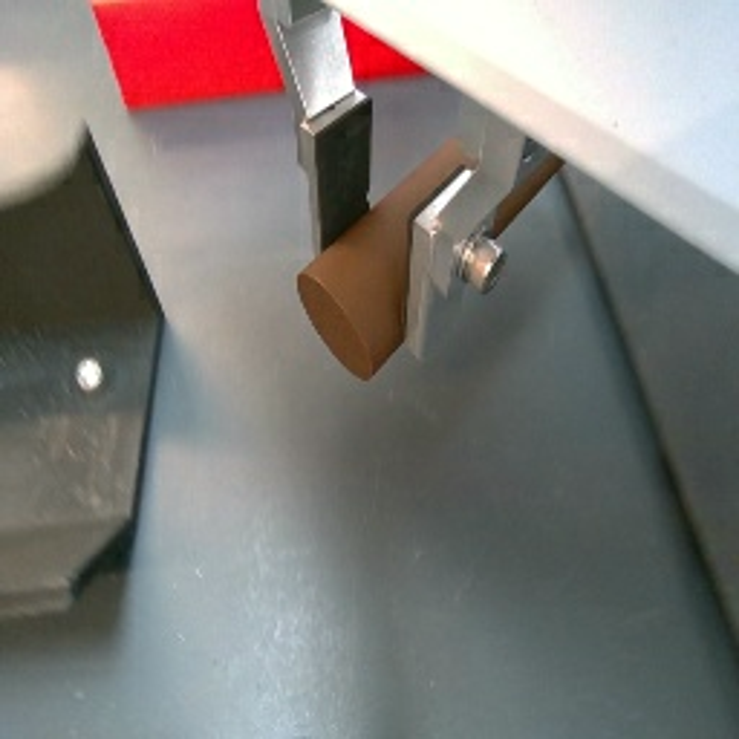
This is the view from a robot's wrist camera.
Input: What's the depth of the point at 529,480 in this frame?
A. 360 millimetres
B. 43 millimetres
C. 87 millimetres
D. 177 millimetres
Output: D
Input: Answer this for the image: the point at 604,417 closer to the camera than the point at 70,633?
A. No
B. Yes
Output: A
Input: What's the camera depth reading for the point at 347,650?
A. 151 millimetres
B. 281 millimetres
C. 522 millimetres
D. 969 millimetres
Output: A
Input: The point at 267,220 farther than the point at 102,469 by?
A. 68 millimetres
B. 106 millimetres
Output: A
